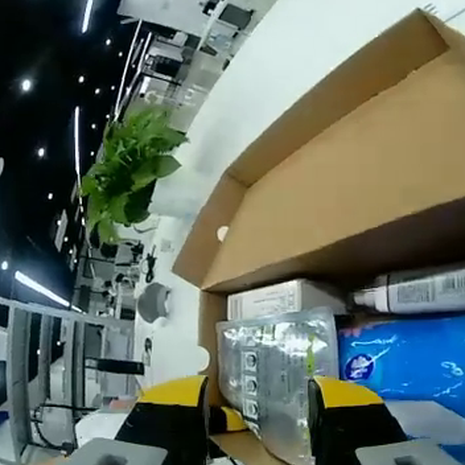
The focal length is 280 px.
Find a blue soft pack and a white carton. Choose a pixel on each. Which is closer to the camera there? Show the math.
Blue soft pack: pixel (441, 361), depth ≈ 10.4 cm
White carton: pixel (270, 297), depth ≈ 22.6 cm
Compare the depths: 10.4 < 22.6
Closer to the camera: blue soft pack
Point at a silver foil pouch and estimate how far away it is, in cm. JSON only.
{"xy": [276, 361], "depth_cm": 19.9}
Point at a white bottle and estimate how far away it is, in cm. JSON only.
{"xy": [440, 286], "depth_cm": 13.3}
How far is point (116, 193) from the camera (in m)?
0.603
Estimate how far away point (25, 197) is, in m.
3.175
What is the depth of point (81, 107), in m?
4.130
